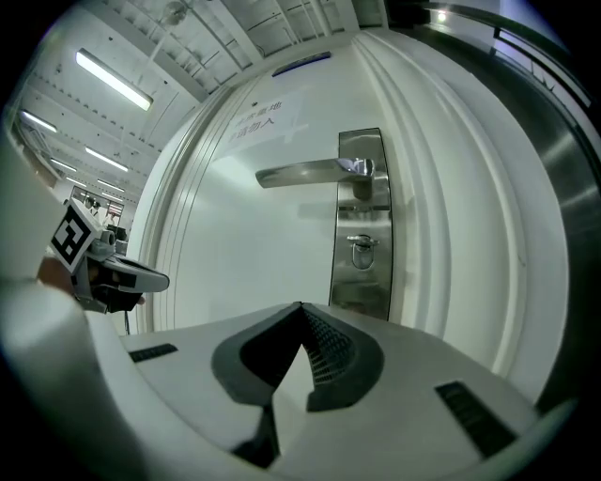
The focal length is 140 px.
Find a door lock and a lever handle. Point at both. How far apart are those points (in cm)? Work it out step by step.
Door lock: at (363, 244), depth ≈ 15.9 cm
Lever handle: at (355, 171), depth ≈ 12.5 cm
Gap in the image plane ≈ 7.5 cm
Depth gap = 15.9 - 12.5 = 3.4 cm
Total distance = √(gap in the image plane² + depth gap²) = √(7.5² + 3.4²) = 8.2 cm
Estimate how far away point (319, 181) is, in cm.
14.8
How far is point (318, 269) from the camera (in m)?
0.182
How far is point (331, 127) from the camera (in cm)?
23.4
